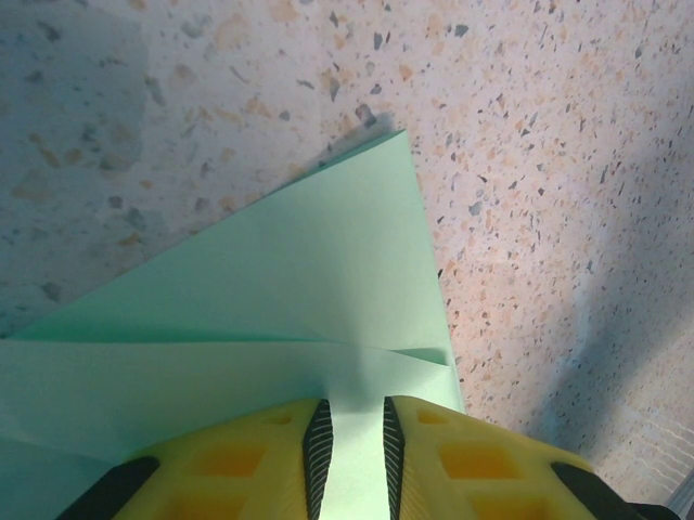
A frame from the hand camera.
(1) wrist view, fingers at the paper at (82, 405), up or down?
Solution: Up.
(2) How far is the paper at (82, 405) from me, looking through this camera? Measure in cm. A rough figure will do.
Solution: 6 centimetres.
(3) State the lateral offset of the paper at (82, 405) with respect to the gripper tips. Measure in cm. A rough figure will do.
Solution: 4 centimetres to the left.
